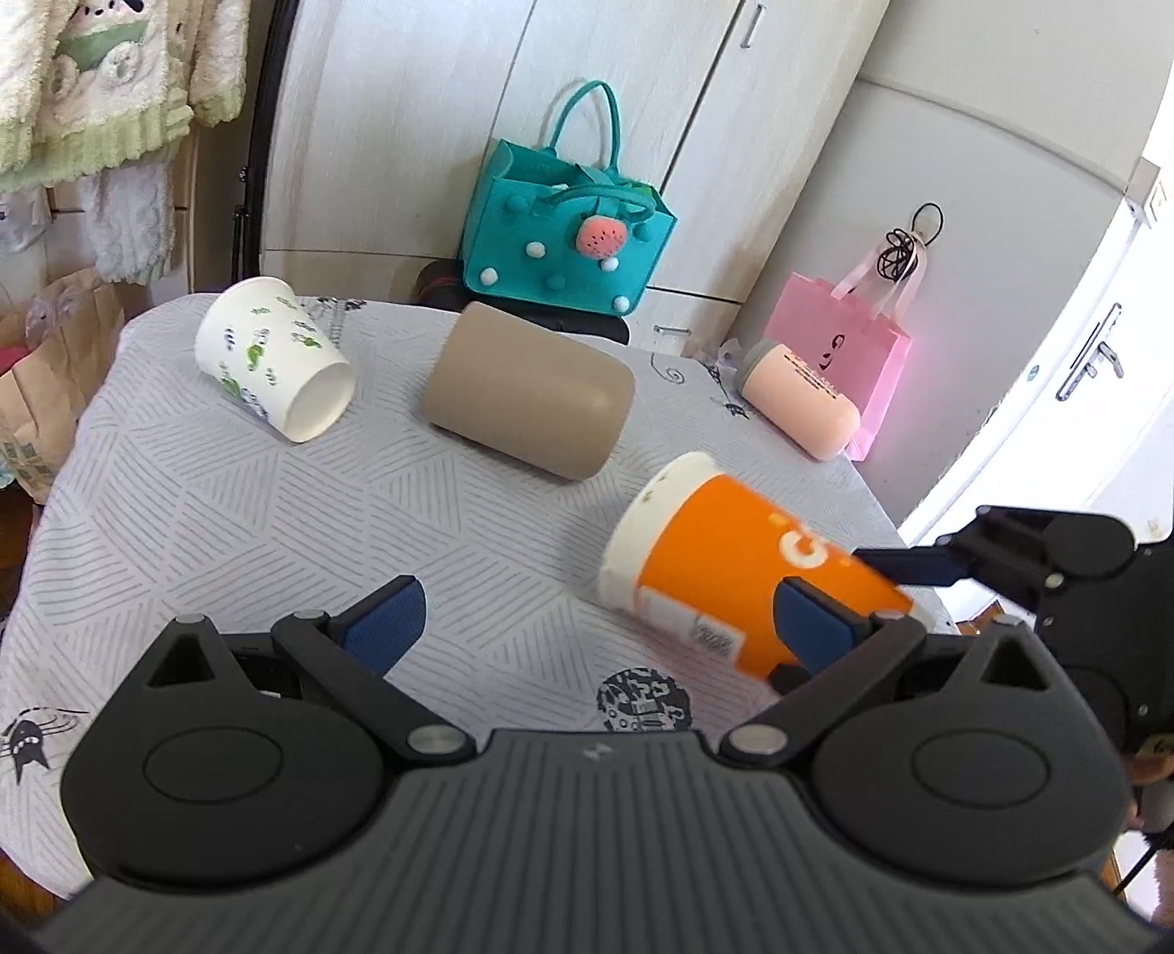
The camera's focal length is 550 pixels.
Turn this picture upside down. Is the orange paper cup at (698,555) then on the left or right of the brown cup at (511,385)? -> left
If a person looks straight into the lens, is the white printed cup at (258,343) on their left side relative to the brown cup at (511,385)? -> no
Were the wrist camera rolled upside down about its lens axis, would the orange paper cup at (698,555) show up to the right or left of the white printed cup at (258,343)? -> left
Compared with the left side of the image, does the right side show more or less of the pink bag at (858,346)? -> more
